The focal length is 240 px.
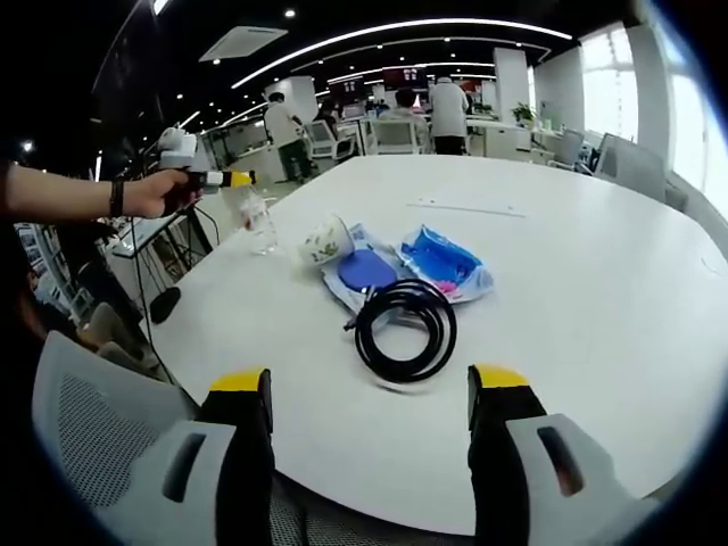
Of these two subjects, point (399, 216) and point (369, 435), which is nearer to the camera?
point (369, 435)

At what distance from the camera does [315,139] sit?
110.26 inches

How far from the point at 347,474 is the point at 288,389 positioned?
118mm

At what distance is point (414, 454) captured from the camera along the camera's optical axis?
16.4cm

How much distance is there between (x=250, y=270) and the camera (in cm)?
44.6

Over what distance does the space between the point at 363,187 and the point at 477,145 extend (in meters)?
2.995

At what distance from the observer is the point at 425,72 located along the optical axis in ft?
7.693

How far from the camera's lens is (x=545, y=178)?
0.667 m

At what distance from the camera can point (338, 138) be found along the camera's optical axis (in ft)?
8.930

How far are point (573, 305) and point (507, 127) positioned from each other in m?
2.994

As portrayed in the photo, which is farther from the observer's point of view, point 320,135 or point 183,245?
point 320,135

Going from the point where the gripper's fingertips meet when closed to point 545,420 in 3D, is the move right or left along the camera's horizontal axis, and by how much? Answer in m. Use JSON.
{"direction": "right", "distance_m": 0.048}

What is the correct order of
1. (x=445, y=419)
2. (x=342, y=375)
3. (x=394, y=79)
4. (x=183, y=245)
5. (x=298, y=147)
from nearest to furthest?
1. (x=445, y=419)
2. (x=342, y=375)
3. (x=183, y=245)
4. (x=394, y=79)
5. (x=298, y=147)

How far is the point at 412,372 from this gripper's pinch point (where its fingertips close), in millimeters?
122

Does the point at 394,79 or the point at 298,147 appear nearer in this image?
the point at 394,79

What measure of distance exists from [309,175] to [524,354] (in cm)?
391.8

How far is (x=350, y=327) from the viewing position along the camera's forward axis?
276 millimetres

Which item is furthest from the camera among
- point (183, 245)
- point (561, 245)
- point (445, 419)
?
point (183, 245)

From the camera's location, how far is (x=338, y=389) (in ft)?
0.758

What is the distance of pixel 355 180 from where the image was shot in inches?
31.78

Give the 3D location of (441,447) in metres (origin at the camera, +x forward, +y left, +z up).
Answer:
(0.164, -0.066, -0.159)

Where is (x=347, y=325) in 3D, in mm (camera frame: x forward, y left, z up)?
(278, 24, -67)

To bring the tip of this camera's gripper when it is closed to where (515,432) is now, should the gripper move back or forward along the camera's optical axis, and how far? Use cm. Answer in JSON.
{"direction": "back", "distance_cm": 7.6}

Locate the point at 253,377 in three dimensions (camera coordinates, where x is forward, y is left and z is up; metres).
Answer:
(0.089, 0.050, -0.047)

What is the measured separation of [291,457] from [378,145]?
8.560 feet

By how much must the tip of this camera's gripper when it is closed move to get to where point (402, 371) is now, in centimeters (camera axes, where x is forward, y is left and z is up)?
(10.4, -2.4, -5.1)

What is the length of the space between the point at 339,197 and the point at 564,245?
0.601 meters
